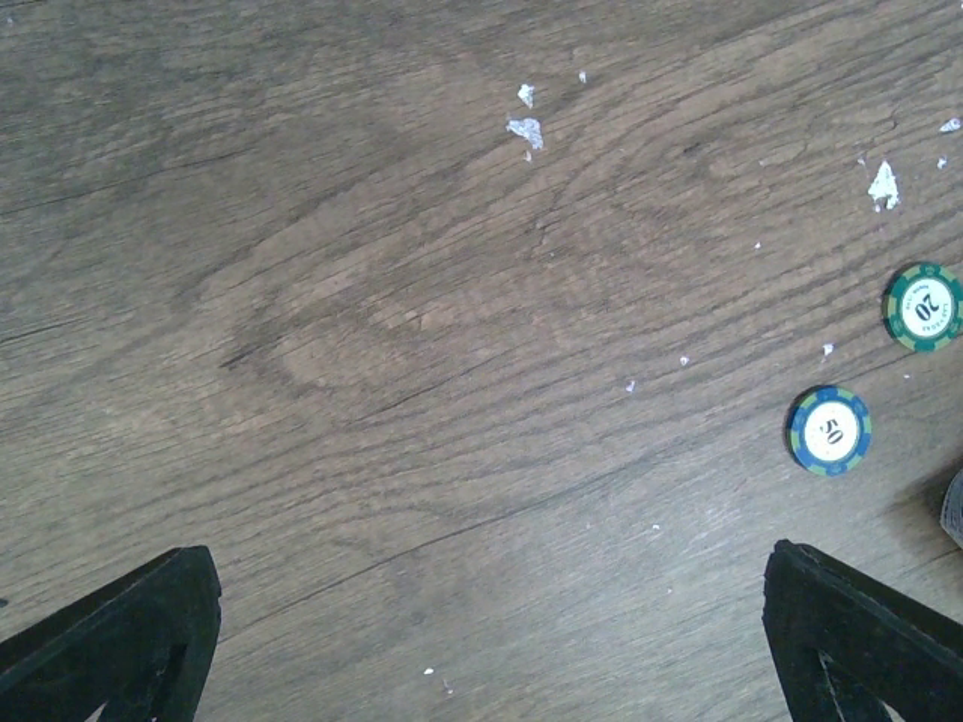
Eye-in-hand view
Which side of the frame should the green-rimmed chip at (x=924, y=297) be slid toward to align with the gripper?
A: right B: left
Answer:
B
In the camera image, is the blue-rimmed chip at (x=831, y=427) up or down from the green-rimmed chip at (x=924, y=297)?
A: down B: up
Answer:
A
Would moving the gripper left take it away from the blue-rimmed chip at (x=831, y=427)?
A: Yes B: No
Answer:
A
